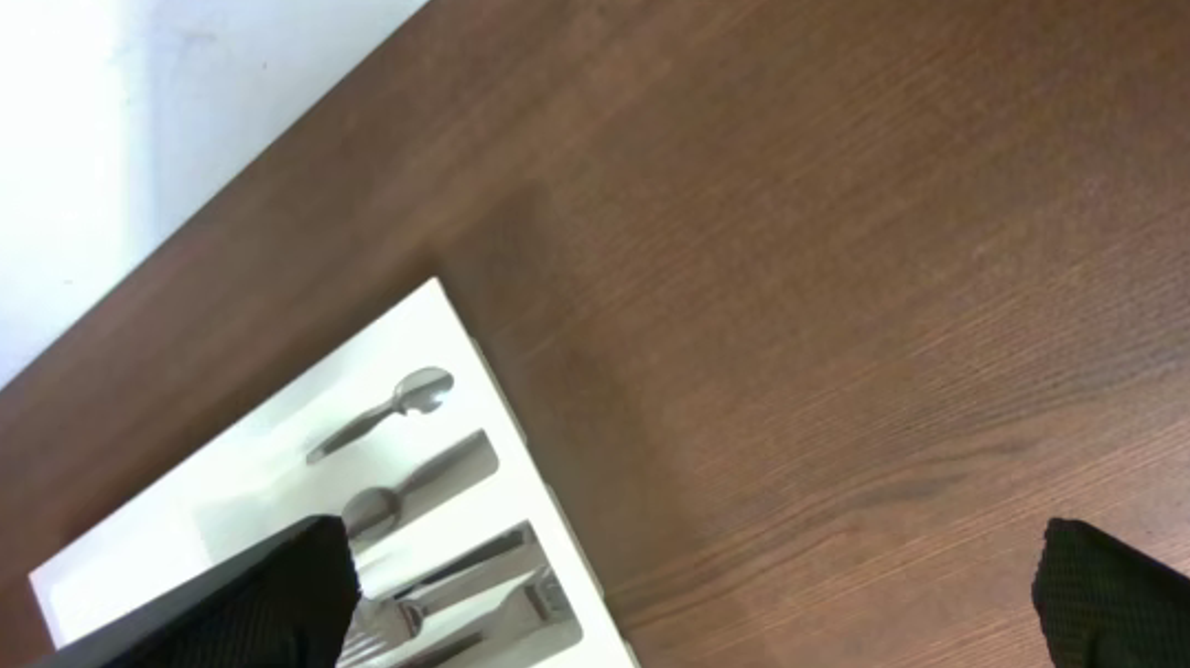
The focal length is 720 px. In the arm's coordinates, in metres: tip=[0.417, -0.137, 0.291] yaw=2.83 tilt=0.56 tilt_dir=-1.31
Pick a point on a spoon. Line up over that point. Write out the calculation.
Spoon: pixel (422, 391)
Where the gripper would land: (871, 375)
Offset right in the image ≈ -0.283 m
Offset up in the image ≈ -0.020 m
Image right, in the arm's axes = (cos(yaw), sin(yaw)) = (cos(2.83), sin(2.83)) = (-0.952, 0.307)
Image up, in the arm's axes = (-sin(yaw), cos(yaw)) = (-0.307, -0.952)
Move = offset right × image right + offset up × image up = -0.283 × (-0.952, 0.307) + (-0.020) × (-0.307, -0.952) = (0.276, -0.068) m
Target = tip + move = (0.417, -0.137) + (0.276, -0.068) = (0.693, -0.205) m
Distance to move = √(0.276² + (-0.068)²) = 0.284 m
Lined up before moving (within 0.02 m)? 0.284 ≥ 0.02, so no
